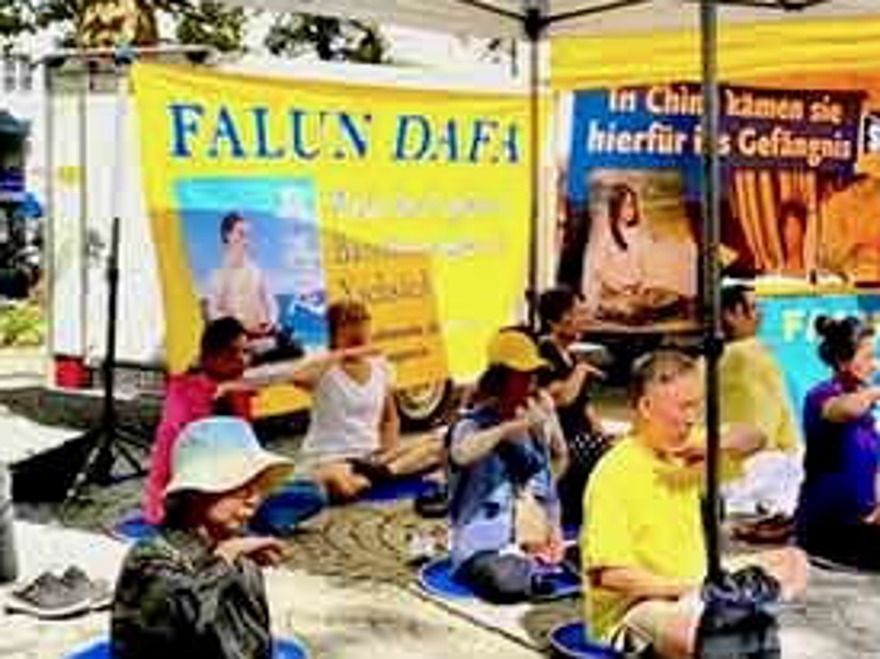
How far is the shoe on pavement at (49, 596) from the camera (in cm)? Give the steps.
Edge pixels: (5, 605), (93, 587)
Physical size: about 33.0 cm
Size in the image = sqrt((93 - 5)^2 + (605 - 587)^2) = 90 px
Focal length: about 1640 px
Depth = focal length * physical size / size in the image = 1640 * 33.0 / 90 = 601.3 cm
